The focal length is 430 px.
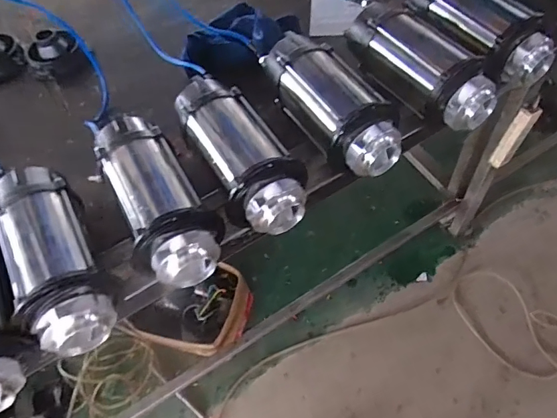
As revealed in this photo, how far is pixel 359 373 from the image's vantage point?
1312 mm

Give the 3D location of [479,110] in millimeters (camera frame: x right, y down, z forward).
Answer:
(350, -171, 728)

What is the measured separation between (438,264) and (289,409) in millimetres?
714

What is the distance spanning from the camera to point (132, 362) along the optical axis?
1439mm

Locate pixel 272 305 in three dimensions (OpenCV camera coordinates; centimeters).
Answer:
(-2.1, 34.7, 154.6)

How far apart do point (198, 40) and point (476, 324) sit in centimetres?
119.8

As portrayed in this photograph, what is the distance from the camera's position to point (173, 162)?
2.312 ft

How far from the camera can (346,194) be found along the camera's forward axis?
5.163 feet

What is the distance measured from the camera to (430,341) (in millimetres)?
1365

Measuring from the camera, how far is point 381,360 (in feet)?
4.361

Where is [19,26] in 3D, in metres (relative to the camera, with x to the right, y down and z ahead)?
(-0.685, -0.483, 1.180)

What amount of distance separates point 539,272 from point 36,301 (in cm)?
151.3

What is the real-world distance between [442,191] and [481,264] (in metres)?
0.298

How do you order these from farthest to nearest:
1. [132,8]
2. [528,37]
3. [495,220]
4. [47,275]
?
[495,220] → [132,8] → [528,37] → [47,275]

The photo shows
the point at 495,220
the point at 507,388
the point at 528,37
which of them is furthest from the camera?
the point at 495,220

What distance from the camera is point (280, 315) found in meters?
1.283

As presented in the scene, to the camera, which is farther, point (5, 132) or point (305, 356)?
point (305, 356)

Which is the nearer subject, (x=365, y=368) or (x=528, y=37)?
(x=528, y=37)

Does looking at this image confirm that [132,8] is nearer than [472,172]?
Yes

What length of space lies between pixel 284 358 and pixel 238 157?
91.7cm

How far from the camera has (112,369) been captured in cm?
142.0

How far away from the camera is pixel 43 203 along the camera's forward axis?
697mm

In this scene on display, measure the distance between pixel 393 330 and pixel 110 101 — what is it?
1066 millimetres
